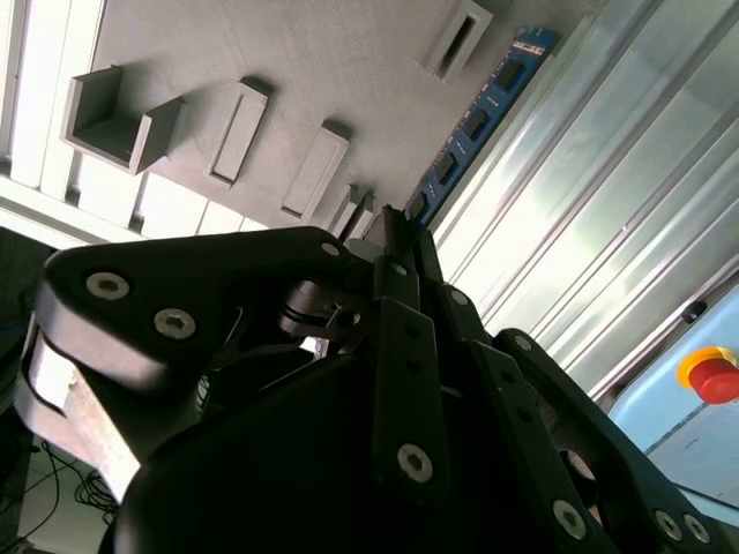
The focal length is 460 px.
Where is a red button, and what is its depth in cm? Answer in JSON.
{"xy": [714, 377], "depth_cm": 28.3}
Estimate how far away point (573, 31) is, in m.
0.23
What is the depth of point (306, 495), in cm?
6.2
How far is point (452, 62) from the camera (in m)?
0.21
